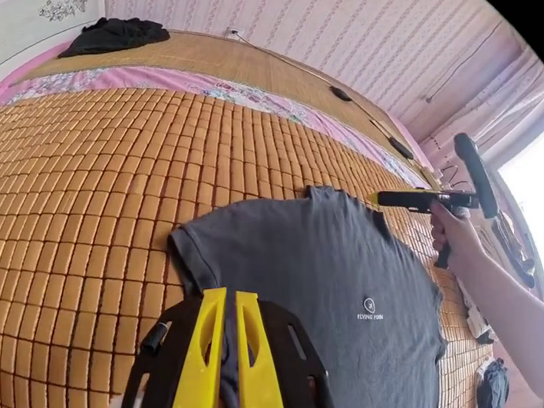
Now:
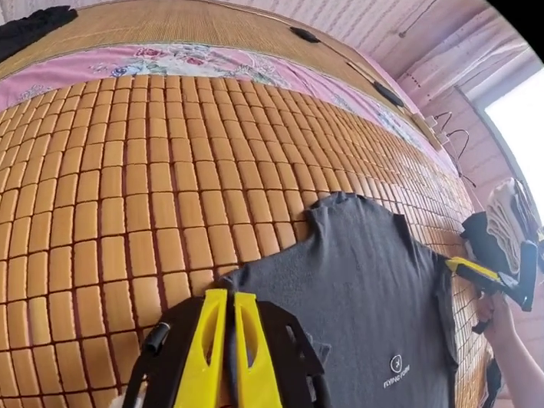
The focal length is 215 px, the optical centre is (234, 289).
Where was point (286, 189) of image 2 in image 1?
[294, 176]
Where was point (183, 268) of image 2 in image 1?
[228, 189]
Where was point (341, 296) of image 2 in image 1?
[322, 236]
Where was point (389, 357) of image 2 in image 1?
[362, 296]
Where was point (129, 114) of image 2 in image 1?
[210, 119]
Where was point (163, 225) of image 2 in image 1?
[222, 170]
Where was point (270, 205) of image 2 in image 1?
[283, 180]
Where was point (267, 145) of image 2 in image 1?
[287, 154]
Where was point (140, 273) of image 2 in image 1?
[205, 184]
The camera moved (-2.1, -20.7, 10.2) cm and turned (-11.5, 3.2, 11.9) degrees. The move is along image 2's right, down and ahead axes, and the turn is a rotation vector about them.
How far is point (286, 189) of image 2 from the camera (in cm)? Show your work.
Match in image 1: (294, 176)
Lens distortion: too large to triangulate
Depth ≈ 25.6 cm
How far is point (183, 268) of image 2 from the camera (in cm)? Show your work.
Match in image 1: (228, 189)
Lens distortion: too large to triangulate
Depth ≈ 20.0 cm
